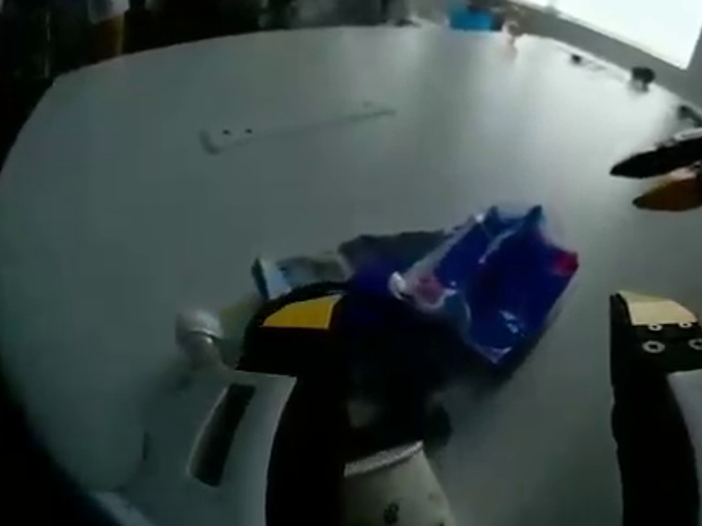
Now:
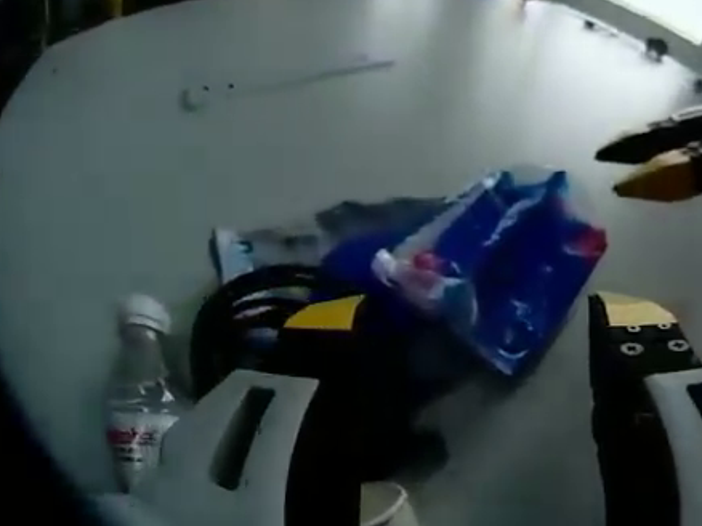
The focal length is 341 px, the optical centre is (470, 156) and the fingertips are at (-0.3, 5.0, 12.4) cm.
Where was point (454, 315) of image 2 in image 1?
[453, 320]
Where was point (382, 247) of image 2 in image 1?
[395, 271]
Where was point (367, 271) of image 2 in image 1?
[384, 289]
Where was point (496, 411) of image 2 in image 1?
[490, 399]
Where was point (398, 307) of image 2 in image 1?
[409, 314]
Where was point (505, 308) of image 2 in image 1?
[495, 316]
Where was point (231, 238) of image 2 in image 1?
[272, 265]
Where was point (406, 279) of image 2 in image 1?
[415, 294]
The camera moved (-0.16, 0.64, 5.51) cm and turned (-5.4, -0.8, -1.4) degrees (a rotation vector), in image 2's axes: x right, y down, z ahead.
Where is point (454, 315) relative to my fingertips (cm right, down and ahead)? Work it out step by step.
In image 1: (453, 320)
Lens distortion: too large to triangulate
Estimated depth ~ 15.3 cm
Right of the camera ~ -0.8 cm
Down from the camera ~ 7.7 cm
From the fingertips = (right, down, depth) - fingertips = (-0.8, 7.7, 15.3) - (-0.3, 5.0, 12.4) = (-0.5, 2.7, 2.9) cm
Between the fingers? no
